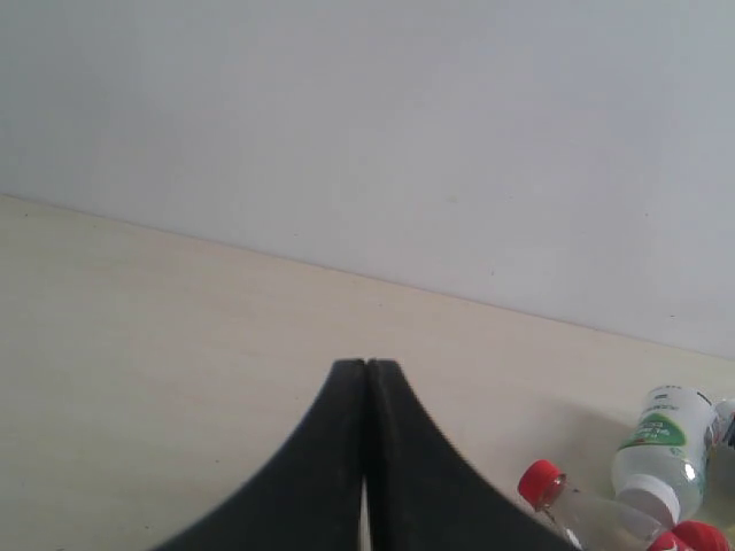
From this vantage point, how far off is the green-labelled bottle at pixel (659,455)?
Answer:
42.0 cm
Which way must you shift to be aligned with the green-labelled bottle at pixel (659,455): left or right?
Answer:
right
how about the green-labelled bottle at pixel (659,455), up or down from the tool axis in the gripper cam?
Answer:
down
